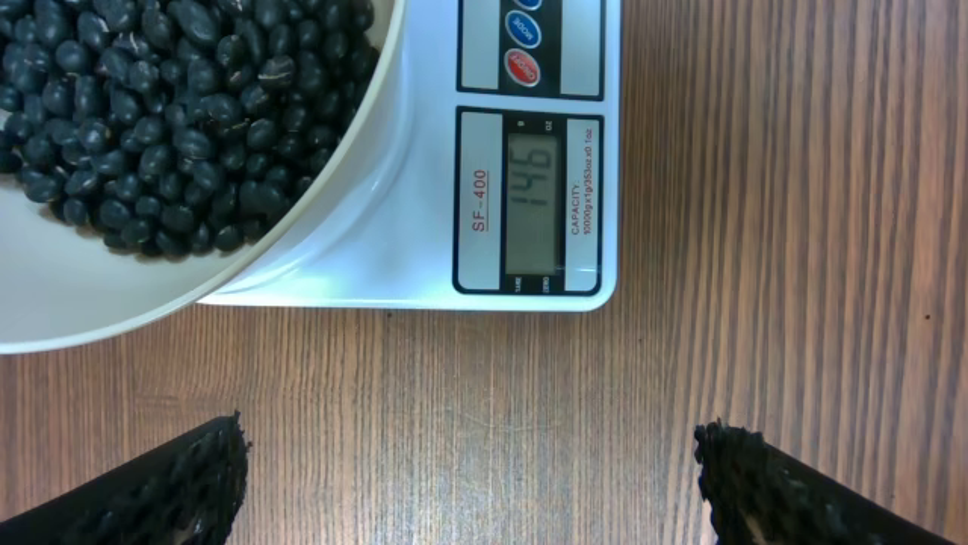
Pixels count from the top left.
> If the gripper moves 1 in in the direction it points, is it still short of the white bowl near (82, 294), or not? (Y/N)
Y
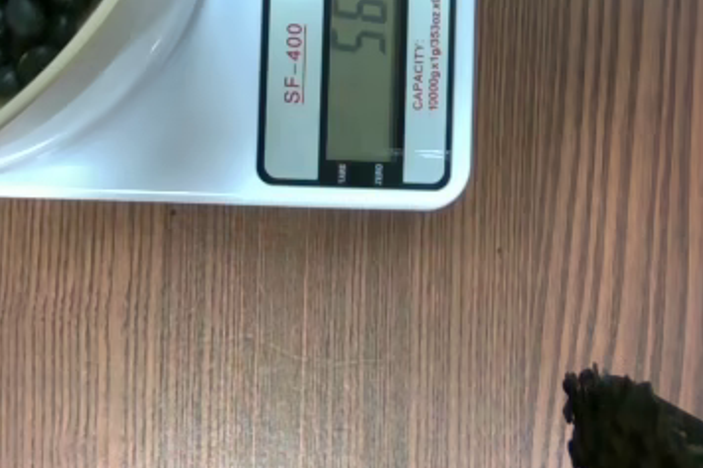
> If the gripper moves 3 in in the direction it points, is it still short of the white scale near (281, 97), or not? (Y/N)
Y
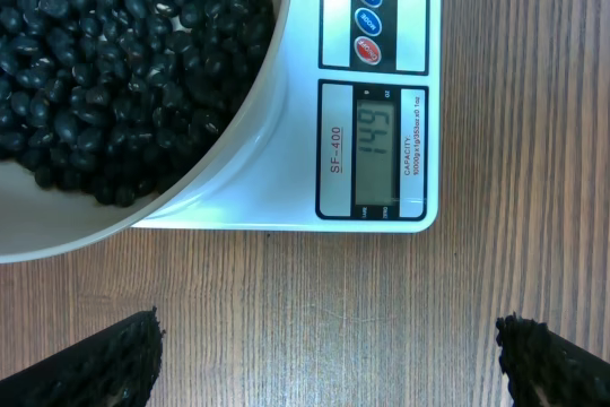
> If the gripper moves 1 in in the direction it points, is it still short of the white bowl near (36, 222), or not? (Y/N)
Y
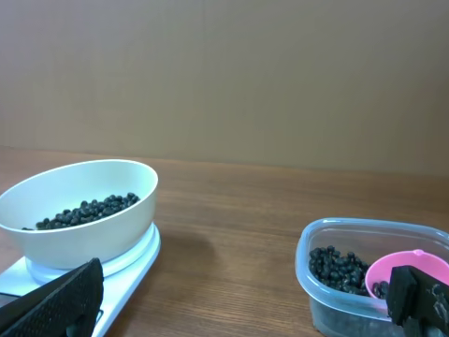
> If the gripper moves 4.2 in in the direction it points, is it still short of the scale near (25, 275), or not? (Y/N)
Y
